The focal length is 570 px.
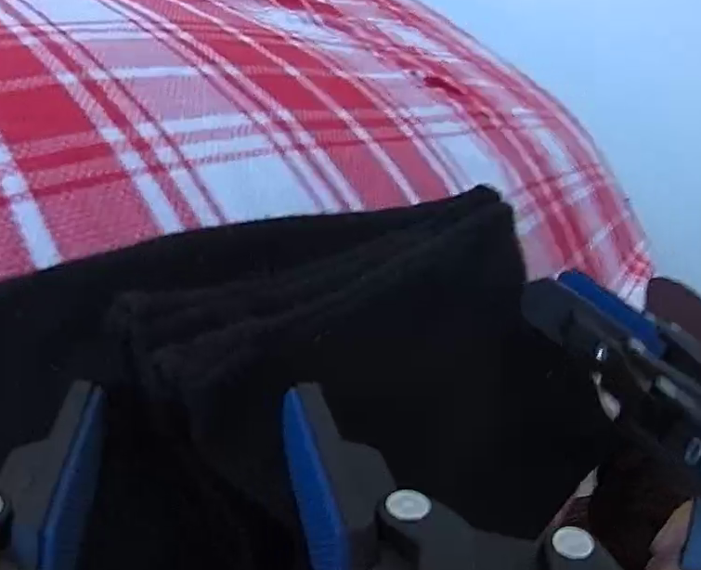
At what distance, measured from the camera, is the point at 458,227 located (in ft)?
0.682

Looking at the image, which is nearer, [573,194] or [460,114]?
[460,114]

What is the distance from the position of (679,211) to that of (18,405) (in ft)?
4.848

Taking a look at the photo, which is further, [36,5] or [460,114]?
[460,114]

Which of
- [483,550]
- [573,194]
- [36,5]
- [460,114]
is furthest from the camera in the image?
[573,194]

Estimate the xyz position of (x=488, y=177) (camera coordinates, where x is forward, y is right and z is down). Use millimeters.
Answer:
(327, 84, -61)

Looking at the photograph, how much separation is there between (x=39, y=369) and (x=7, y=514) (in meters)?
0.053

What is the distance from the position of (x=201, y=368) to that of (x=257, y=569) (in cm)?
4.9

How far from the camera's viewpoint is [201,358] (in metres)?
0.124

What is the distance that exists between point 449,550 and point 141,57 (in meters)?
0.227

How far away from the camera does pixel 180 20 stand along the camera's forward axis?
0.279m

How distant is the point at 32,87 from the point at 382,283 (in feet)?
0.459

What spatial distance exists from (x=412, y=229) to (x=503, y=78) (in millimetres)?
400

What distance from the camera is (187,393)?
0.384 ft

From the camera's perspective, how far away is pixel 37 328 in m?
0.114

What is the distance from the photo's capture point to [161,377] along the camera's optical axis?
11.8cm

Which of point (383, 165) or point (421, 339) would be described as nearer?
point (421, 339)

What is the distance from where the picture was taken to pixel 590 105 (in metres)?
1.270

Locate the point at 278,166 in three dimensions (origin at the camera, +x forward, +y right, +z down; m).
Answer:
(0.214, -0.027, -0.045)

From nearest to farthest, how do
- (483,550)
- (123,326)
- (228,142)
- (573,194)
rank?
(483,550)
(123,326)
(228,142)
(573,194)

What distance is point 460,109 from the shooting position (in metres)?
0.366

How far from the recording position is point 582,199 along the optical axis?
441mm

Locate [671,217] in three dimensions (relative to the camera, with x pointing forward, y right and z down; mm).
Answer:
(1266, 826, -149)
